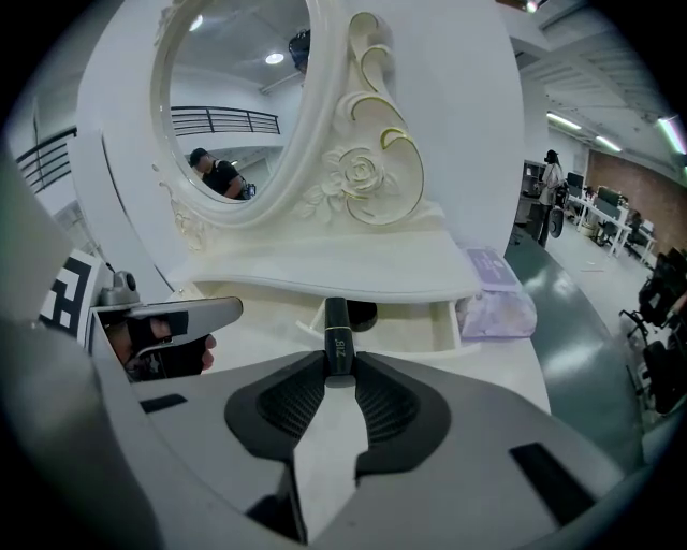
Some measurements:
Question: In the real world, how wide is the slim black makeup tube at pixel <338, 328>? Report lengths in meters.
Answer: 0.020 meters

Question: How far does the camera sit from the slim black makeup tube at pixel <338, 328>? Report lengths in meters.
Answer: 0.116 meters

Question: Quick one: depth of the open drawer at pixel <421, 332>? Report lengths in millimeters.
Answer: 185 millimeters

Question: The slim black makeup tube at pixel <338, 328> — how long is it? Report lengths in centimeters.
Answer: 6.0 centimeters

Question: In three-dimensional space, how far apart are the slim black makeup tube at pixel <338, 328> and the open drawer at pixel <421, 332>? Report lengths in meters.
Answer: 0.128 meters

